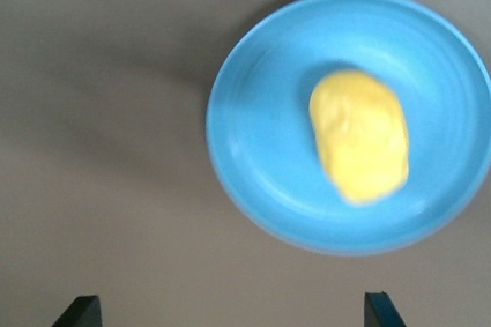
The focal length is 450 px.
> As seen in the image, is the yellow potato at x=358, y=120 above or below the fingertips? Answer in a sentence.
The yellow potato at x=358, y=120 appears above the fingertips in the image.
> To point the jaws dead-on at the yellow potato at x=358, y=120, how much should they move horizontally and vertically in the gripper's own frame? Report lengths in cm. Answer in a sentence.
The alignment correction needed for the yellow potato at x=358, y=120 in the tool frame is 7.1 centimetres right and 5.8 centimetres up.
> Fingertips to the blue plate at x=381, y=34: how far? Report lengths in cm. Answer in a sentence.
The blue plate at x=381, y=34 lies roughly 20.3 centimetres from the fingertips.
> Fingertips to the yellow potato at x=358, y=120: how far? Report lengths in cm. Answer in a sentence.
The yellow potato at x=358, y=120 lies roughly 15.0 centimetres from the fingertips.
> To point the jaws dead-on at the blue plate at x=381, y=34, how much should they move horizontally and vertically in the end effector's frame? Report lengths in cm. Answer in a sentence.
The alignment correction needed for the blue plate at x=381, y=34 in the tool frame is 9.0 centimetres right and 11.3 centimetres up.
